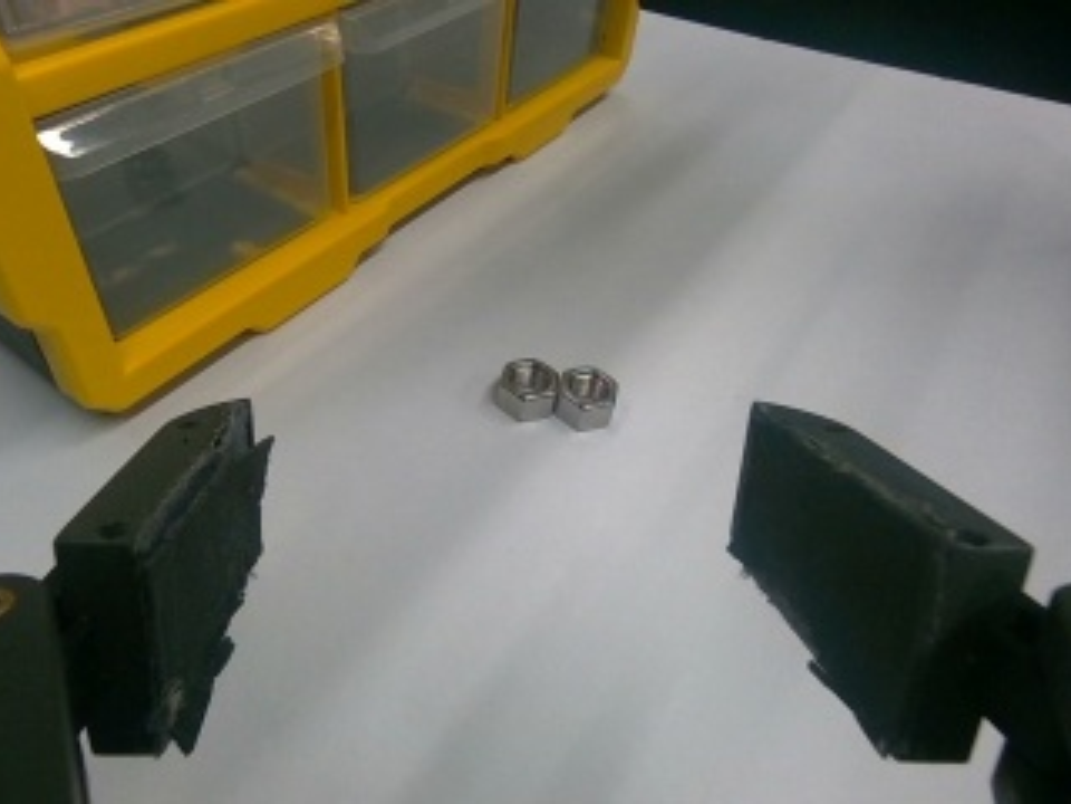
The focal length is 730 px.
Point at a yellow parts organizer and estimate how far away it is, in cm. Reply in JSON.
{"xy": [175, 152], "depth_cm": 23.7}
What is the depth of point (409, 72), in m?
0.313
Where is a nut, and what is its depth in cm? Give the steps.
Pixel: (527, 390)
Edges: (497, 390), (557, 390)
Size in pixels = 557 − 497 = 60 px
Actual size ≈ 2.2 cm
Distance = focal length × actual size ÷ size in pixels = 730 × 2.2 ÷ 60 = 26.8 cm
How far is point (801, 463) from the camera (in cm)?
8.7
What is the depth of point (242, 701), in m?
0.195
